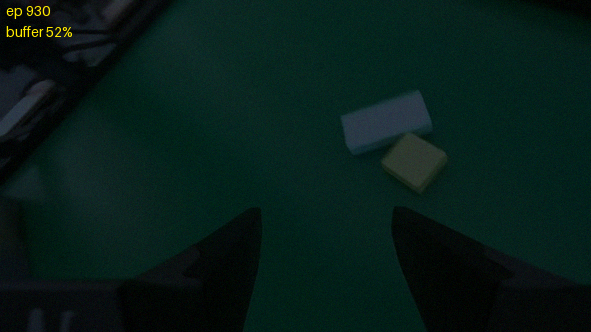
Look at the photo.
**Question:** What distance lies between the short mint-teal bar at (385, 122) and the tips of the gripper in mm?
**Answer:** Approximately 131 mm

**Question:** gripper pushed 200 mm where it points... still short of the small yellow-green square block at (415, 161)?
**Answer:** No

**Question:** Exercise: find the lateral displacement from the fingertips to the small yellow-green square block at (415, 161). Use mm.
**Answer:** Right by 69 mm

